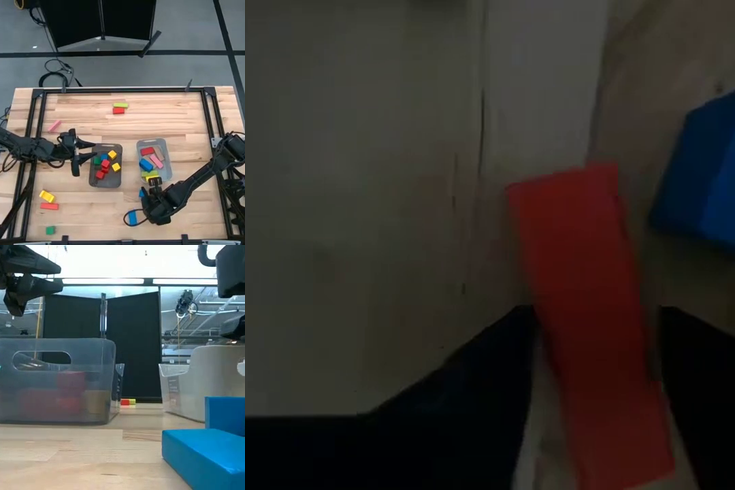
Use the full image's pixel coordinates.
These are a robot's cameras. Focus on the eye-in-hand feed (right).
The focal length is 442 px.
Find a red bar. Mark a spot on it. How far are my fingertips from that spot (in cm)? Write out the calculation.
Where the fingertips would meet: at (599, 321), depth ~ 10.9 cm
Red bar: at (586, 306), depth ~ 9.3 cm
Forward = object depth - fingertip depth = 9.3 - 10.9 = -1.6 cm
Right of the fingertips ~ -0.4 cm
Down from the fingertips ~ -0.6 cm
Total distance = sqrt(forward**2 + right**2 + down**2) = sqrt((-1.6)**2 + (-0.4)**2 + (-0.6)**2) = 1.8 cm
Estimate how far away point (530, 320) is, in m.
0.10
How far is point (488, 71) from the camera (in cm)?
9.8
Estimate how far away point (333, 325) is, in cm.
10.2
